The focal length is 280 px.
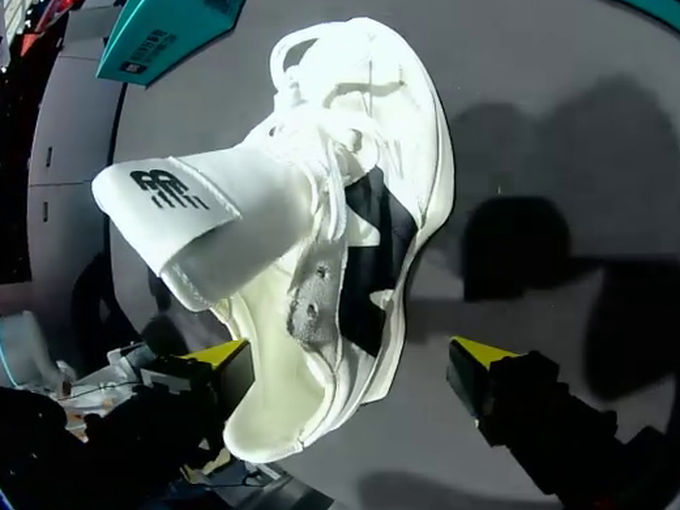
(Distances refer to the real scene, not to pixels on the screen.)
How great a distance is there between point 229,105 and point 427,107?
0.247 m

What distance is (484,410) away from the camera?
68 millimetres

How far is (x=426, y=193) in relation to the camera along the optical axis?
0.472 feet

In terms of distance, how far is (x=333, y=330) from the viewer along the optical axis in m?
0.111

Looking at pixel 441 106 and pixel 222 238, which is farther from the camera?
pixel 441 106

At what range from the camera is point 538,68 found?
0.117m

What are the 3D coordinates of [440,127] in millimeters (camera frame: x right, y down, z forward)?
(59, -75, 142)

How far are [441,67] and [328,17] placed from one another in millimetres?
131

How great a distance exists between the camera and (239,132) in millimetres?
265

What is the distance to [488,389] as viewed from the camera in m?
0.067

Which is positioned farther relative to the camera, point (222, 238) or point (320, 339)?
point (320, 339)

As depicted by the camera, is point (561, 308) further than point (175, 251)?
Yes

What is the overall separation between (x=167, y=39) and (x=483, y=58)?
42.1cm

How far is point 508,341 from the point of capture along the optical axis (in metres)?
0.157

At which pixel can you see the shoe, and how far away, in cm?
(320,271), 10.6 cm

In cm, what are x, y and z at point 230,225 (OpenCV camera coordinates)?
(-3.0, -0.8, 7.2)

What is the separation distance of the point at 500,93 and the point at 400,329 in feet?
0.584

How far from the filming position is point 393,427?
21.4 cm
